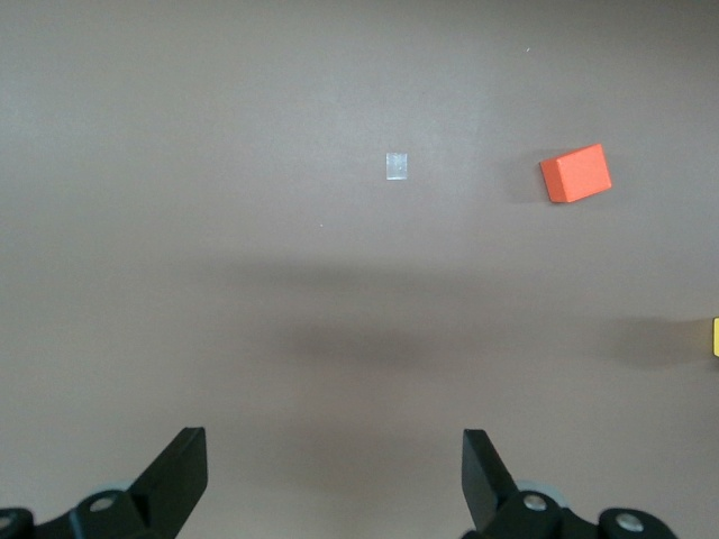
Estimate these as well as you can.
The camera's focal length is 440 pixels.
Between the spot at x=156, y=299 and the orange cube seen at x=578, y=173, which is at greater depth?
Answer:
The spot at x=156, y=299
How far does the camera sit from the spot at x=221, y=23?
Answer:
Approximately 18.8 inches
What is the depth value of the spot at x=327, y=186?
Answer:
Approximately 20.2 inches
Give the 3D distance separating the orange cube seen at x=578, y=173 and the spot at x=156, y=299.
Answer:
Approximately 20.2 inches
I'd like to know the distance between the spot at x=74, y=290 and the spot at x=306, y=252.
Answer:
Approximately 11.8 inches
